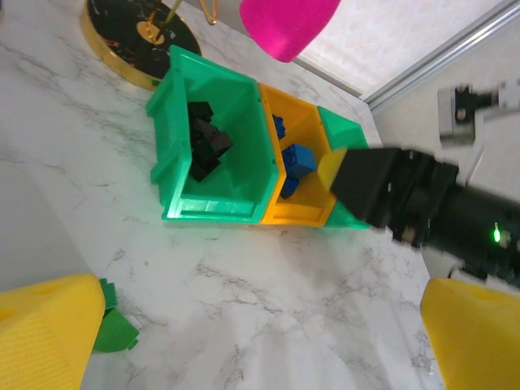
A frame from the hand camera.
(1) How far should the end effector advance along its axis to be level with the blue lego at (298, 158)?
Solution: Approximately 0.321 m
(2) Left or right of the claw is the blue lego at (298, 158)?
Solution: Right
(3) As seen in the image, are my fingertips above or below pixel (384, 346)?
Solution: Above
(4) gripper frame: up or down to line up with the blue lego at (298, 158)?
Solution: Down
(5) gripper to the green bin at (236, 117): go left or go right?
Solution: Left
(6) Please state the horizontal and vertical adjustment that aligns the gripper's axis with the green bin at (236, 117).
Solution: 0.038 m left, 0.048 m down
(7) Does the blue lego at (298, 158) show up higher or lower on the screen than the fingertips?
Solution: Higher
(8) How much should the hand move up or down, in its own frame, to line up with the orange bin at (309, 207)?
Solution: 0.155 m down
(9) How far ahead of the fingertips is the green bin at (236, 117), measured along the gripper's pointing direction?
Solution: Approximately 0.352 m
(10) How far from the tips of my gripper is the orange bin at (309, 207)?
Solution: Approximately 0.340 m
